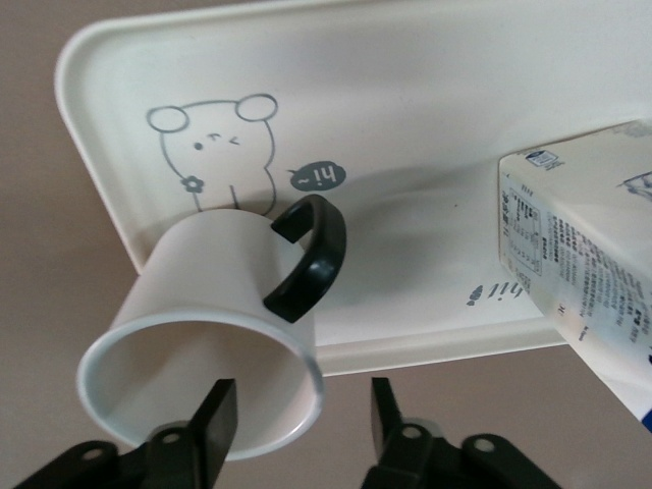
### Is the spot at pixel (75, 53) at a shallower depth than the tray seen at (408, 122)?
Yes.

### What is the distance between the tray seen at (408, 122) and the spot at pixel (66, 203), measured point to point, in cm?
17.7 cm.

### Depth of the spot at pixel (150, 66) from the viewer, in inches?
6.6 in.

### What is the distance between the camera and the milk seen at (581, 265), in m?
0.162 m.

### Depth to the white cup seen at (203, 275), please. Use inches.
6.0 in.

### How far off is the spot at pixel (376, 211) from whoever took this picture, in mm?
215 mm.

